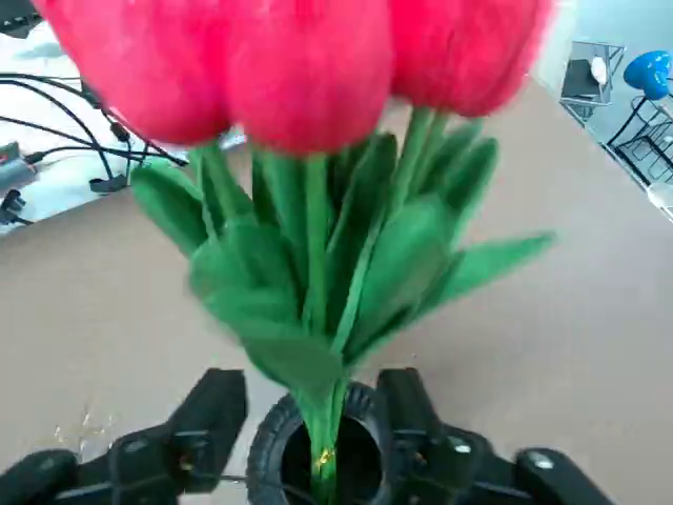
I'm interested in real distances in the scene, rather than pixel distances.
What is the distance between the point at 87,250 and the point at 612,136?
5.390 feet

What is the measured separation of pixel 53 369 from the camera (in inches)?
17.23

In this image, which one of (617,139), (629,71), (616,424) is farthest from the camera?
(617,139)

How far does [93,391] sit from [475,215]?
1.577ft

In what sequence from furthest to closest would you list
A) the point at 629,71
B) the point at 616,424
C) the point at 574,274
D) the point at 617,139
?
the point at 617,139
the point at 629,71
the point at 574,274
the point at 616,424

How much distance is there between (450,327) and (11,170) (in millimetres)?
604

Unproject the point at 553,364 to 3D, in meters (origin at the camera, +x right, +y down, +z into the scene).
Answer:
(0.227, 0.114, 0.428)

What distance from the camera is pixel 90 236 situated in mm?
511

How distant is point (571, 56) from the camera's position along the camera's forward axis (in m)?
1.416

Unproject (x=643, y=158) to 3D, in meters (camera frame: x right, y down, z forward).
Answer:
(1.063, -0.346, 1.413)

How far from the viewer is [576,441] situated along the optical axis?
0.396 m

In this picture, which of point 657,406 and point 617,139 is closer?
point 657,406

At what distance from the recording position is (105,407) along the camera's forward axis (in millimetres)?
419

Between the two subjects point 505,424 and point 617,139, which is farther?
point 617,139

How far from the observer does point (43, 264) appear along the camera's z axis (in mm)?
495

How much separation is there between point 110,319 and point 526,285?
1.566ft

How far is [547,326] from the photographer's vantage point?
17.54 inches

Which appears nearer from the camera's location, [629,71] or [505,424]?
[505,424]

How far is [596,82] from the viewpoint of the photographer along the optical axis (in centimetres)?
136.8

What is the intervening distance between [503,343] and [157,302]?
0.391 meters

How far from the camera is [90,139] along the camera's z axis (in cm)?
56.6

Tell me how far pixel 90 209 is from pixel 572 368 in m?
0.607

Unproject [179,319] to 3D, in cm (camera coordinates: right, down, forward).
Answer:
(-18.1, 7.1, 45.9)
